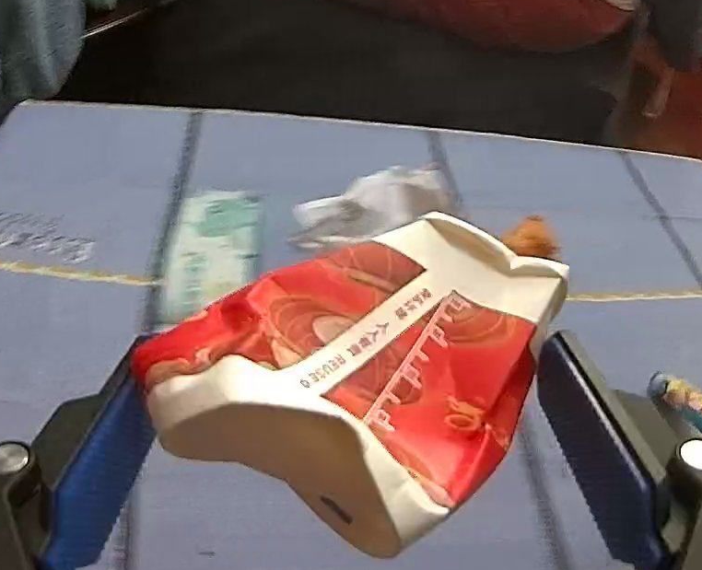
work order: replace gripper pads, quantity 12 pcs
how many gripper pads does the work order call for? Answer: it calls for 12 pcs.
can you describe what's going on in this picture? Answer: a gripper with blue-lined jaws is holding a crushed red and white paper container over a blue surface with dark lines. behind it are a pale green and white packet, a crumpled white item and a small orange-brown thing, with part of another colourful item at the right edge. the background past the surface is mostly dark.
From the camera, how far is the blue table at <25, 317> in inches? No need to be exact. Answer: That's 9 inches.
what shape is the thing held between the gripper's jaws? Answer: it's a crumpled, dented cup or carton shape that's been squashed out of its original form.
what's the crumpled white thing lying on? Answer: the blue surface
